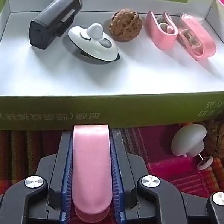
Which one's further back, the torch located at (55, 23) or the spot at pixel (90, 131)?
The torch located at (55, 23) sits farther back.
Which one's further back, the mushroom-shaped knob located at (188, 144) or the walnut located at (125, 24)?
The walnut sits farther back.
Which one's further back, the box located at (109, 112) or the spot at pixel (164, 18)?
The spot at pixel (164, 18) sits farther back.
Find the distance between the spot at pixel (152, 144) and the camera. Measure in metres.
0.154 metres or so.
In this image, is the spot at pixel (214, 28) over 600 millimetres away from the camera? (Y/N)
N
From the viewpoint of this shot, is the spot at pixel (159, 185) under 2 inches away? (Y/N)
N
